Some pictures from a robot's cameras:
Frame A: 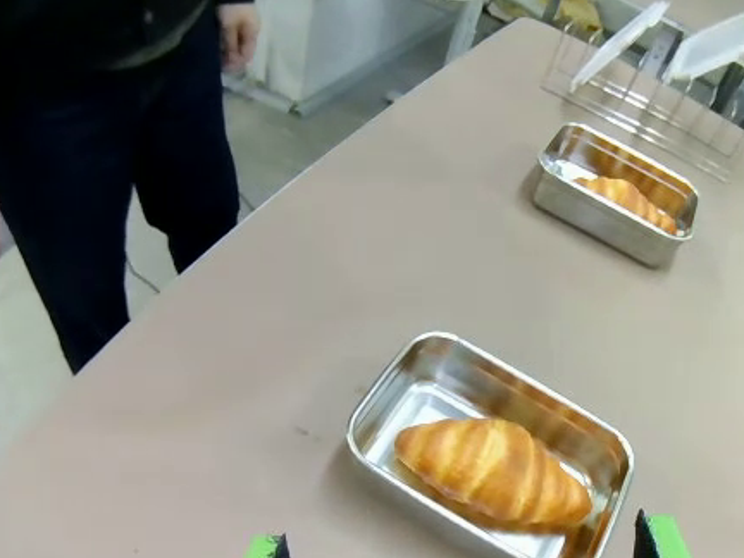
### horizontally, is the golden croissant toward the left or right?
Right

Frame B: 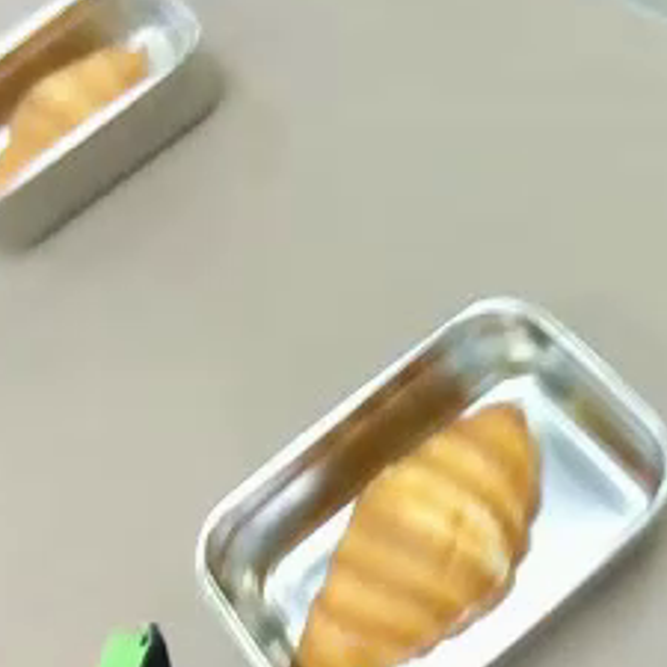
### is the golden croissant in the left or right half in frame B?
Right

